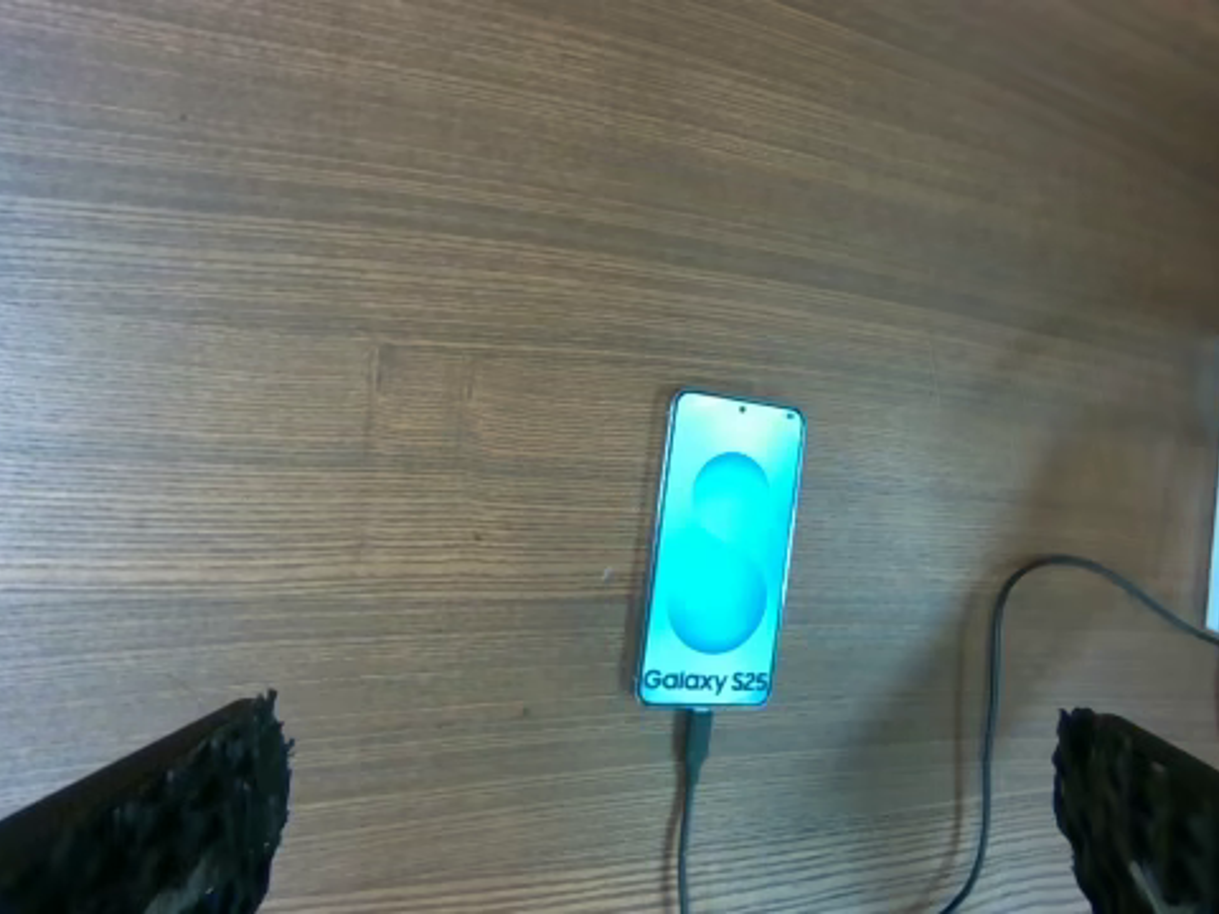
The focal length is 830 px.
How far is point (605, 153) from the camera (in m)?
0.37
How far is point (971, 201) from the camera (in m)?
0.46
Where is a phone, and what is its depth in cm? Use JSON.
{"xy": [732, 448], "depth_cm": 38.9}
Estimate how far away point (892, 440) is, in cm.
43.7
